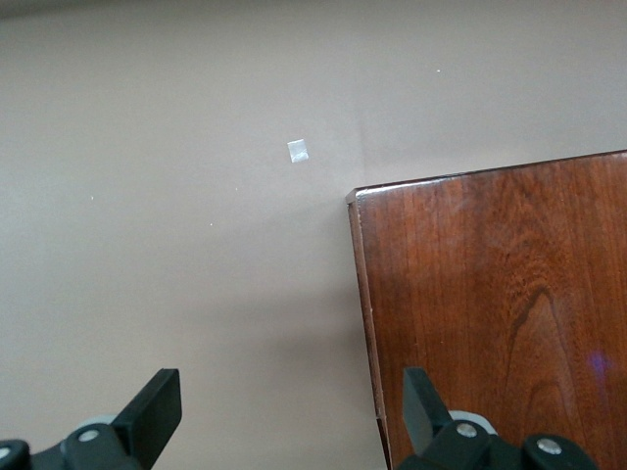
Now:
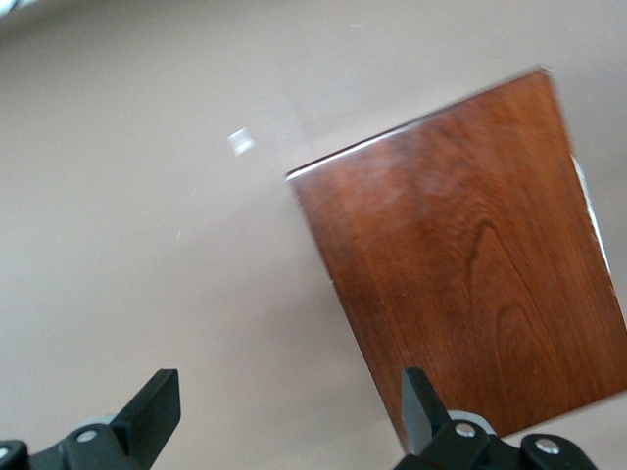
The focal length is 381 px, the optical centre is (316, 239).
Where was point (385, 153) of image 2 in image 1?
[458, 193]
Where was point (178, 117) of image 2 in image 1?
[244, 112]
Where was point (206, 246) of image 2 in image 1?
[235, 244]
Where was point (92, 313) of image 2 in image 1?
[100, 282]
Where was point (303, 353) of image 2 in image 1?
[302, 379]
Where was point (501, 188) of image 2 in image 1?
[566, 258]
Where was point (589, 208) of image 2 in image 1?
out of view
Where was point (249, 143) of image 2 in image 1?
[306, 154]
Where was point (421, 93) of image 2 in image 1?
[486, 149]
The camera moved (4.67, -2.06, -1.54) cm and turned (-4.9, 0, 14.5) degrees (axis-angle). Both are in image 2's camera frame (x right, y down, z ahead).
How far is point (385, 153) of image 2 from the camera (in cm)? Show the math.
Same point in image 1: (458, 193)
Lens distortion: small
Corrected for the turn = (458, 193) rotated by (4.9, 0, -14.5) degrees = (440, 125)
Disparity in x = 440 - 385 = 55 px
Pixels from centre = 440 - 316 = 124 px
Depth = (focal length * move right - pixels from centre * move ahead) / disparity = (381 * 4.67 - 124 * (-1.54)) / 55 = (1779.27 - (-190.96)) / 55 = 1970.23 / 55 = 35.8 cm
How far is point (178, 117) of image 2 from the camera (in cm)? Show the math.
Same point in image 1: (244, 112)
Lens distortion: small
Corrected for the turn = (244, 112) rotated by (4.9, 0, -14.5) degrees = (207, 98)
Disparity in x = 207 - 178 = 29 px
Pixels from centre = 207 - 316 = -109 px
Depth = (focal length * move right - pixels from centre * move ahead) / disparity = (381 * 4.67 - (-109) * (-1.54)) / 29 = (1779.27 - 167.86) / 29 = 1611.41 / 29 = 55.6 cm
